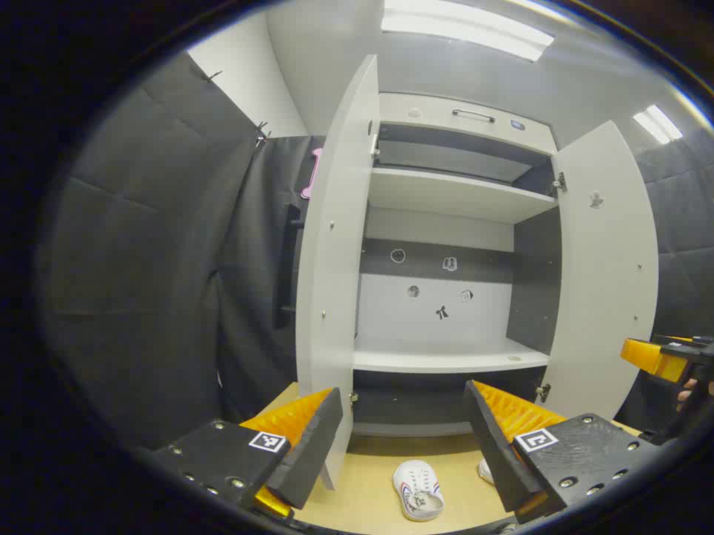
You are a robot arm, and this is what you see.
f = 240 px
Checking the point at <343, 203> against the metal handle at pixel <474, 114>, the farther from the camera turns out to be the metal handle at pixel <474, 114>.
